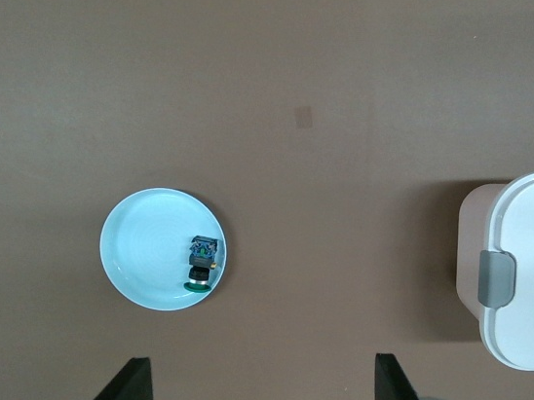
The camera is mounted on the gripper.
1. In this image, is the light blue plate narrower than 9 cm?
[A] No [B] Yes
A
2. What's the camera's distance to the light blue plate?
[A] 37.7 cm [B] 56.7 cm
B
3. What would a ruler say the grey clip is, lengthwise?
[A] 13.2 cm [B] 26.4 cm [C] 6.6 cm [D] 52.8 cm
C
4. What distance is there between the grey clip @ [495, 277] and the light blue plate @ [145, 249]?
[A] 129.2 cm [B] 78.0 cm [C] 47.1 cm [D] 213.9 cm
C
